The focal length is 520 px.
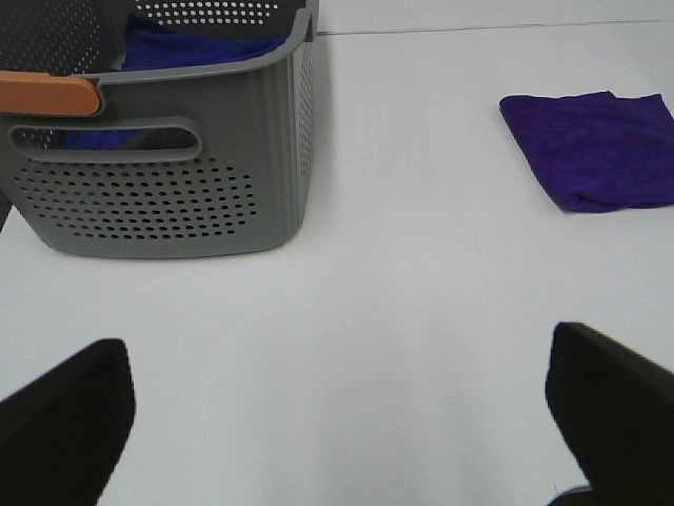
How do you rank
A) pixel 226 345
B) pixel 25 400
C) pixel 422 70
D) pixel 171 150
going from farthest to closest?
1. pixel 422 70
2. pixel 226 345
3. pixel 171 150
4. pixel 25 400

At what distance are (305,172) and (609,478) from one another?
0.374 metres

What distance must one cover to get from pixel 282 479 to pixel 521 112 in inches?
16.44

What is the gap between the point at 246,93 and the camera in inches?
11.84

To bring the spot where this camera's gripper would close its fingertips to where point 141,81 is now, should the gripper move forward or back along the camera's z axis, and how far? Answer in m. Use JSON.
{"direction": "forward", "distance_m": 0.165}

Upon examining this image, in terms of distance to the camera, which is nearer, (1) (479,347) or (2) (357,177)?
(1) (479,347)

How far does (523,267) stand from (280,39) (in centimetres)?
36.0

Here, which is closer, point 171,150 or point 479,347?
point 171,150

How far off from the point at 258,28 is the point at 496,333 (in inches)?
16.49

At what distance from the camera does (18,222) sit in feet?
1.506

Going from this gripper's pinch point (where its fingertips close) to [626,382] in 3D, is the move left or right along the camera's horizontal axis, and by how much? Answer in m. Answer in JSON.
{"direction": "right", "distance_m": 0.051}

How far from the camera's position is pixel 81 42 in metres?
0.506

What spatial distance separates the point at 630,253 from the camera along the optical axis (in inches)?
17.41

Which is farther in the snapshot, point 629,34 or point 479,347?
point 629,34

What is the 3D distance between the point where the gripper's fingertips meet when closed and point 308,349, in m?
0.268

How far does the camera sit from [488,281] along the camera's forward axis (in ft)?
1.382

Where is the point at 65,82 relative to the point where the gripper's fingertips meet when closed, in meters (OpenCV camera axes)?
(-0.145, -0.111, 0.161)

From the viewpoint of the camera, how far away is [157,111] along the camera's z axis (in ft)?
1.001

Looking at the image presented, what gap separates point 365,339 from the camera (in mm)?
388

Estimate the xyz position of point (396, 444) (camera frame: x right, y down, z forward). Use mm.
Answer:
(40, 140, 342)

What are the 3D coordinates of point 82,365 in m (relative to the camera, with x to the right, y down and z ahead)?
(-0.049, 0.026, 0.102)

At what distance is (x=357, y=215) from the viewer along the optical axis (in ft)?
1.531

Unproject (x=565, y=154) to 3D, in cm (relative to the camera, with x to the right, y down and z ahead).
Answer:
(22.0, -7.2, 50.1)

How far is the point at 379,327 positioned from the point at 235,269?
127mm

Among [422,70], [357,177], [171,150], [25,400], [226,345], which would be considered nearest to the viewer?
[25,400]

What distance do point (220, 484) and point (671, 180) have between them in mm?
456

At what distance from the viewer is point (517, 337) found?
391 millimetres
